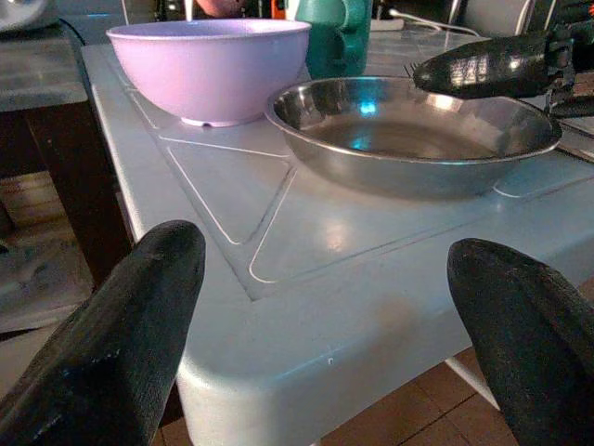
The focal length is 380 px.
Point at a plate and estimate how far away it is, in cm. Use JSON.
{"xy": [408, 129], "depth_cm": 25.1}
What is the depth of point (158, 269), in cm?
7.2
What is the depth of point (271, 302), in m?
0.124
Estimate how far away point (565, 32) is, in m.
0.205
